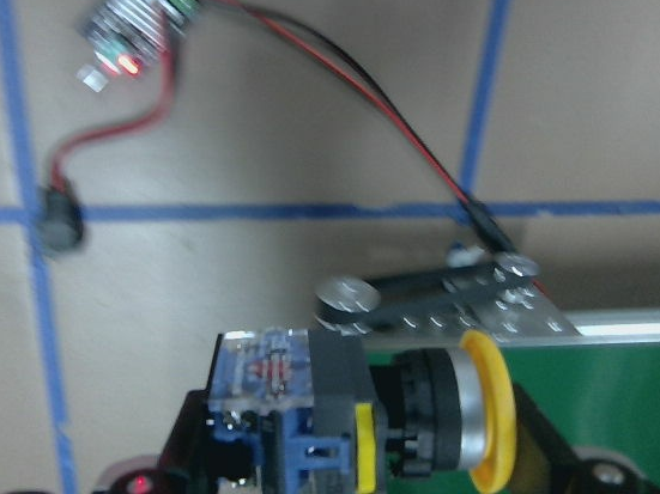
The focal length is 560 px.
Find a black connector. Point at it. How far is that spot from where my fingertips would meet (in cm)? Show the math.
Where the fingertips would meet: pixel (350, 408), depth ~ 16.0 cm
Black connector: pixel (60, 225), depth ~ 28.8 cm
Forward = object depth - fingertip depth = 28.8 - 16.0 = 12.8 cm
Right of the fingertips ~ -14.0 cm
Down from the fingertips ~ -4.9 cm
Total distance = sqrt(forward**2 + right**2 + down**2) = sqrt(12.8**2 + (-14.0)**2 + (-4.9)**2) = 19.6 cm
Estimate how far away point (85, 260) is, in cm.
31.2
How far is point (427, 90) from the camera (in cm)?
29.8
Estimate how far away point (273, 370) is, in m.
0.15
